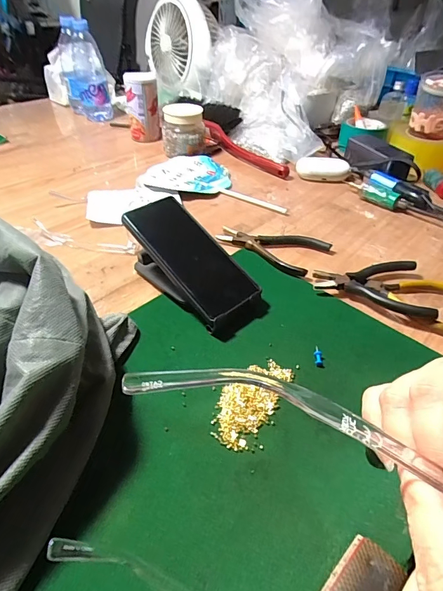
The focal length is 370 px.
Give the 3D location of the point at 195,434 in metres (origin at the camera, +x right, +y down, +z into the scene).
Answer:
(-0.021, 0.112, 0.299)

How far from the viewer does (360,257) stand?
48.6 cm

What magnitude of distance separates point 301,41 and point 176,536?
91.2 centimetres

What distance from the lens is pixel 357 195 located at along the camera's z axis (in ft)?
2.035

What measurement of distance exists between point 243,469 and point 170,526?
0.063 meters

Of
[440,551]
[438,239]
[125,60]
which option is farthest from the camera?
[125,60]

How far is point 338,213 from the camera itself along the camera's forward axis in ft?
1.881

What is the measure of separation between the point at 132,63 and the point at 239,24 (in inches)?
48.13

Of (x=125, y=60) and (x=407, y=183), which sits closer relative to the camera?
(x=407, y=183)

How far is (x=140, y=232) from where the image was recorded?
401mm

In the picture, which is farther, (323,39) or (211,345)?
(323,39)

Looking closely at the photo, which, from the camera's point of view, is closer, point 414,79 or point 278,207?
point 278,207

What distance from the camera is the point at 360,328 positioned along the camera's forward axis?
390mm

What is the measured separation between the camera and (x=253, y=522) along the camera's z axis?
0.253m

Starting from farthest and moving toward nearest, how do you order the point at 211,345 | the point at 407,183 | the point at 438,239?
the point at 407,183, the point at 438,239, the point at 211,345

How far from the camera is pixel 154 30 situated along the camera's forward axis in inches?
38.06

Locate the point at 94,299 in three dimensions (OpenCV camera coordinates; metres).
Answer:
(-0.144, 0.005, 0.422)

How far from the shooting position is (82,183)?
64.6 centimetres

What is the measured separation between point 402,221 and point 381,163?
0.422 ft

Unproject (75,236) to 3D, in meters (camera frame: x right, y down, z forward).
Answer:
(-0.199, -0.080, 0.509)

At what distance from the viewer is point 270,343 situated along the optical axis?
37.2 centimetres

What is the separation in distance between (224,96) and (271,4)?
200 mm

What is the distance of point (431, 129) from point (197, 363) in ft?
2.054
